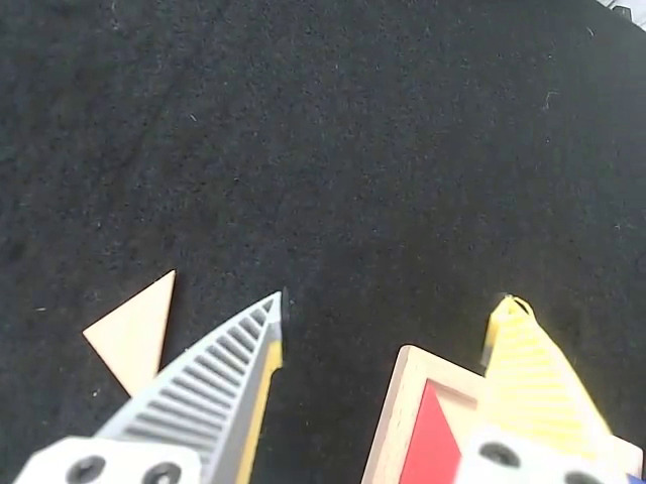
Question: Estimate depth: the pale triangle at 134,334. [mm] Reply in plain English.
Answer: 156 millimeters or so.

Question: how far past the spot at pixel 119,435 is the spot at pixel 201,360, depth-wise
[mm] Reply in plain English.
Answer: Looks like 21 millimeters.

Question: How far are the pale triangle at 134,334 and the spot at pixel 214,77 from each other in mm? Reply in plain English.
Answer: About 112 millimeters.

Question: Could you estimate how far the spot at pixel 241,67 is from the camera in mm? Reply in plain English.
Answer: Approximately 205 millimeters.

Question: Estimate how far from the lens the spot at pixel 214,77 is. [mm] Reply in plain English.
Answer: 199 millimeters from the camera.

